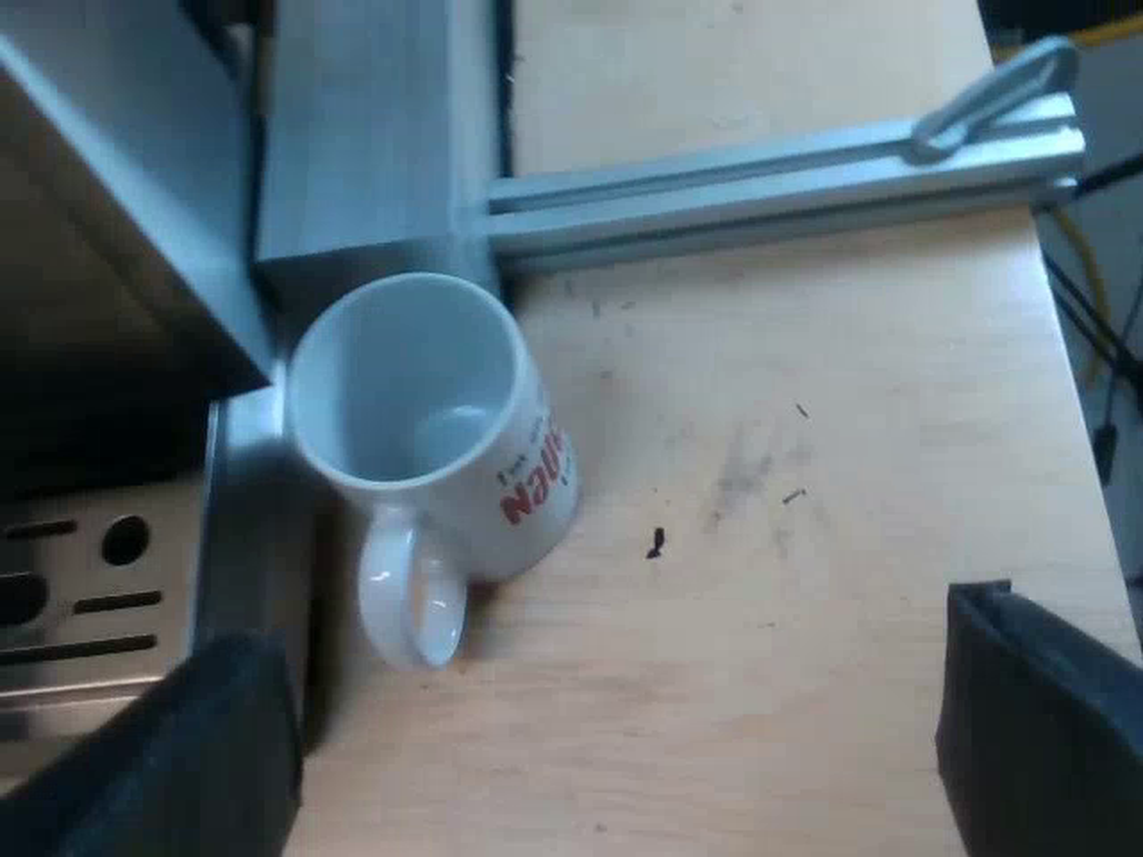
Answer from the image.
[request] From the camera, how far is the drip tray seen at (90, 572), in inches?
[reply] about 15.5in
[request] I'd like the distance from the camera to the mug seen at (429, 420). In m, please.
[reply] about 0.429m
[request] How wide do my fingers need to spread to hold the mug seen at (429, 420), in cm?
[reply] about 7.7cm
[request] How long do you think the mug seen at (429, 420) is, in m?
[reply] about 0.119m
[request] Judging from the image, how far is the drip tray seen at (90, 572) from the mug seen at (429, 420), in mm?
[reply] about 133mm
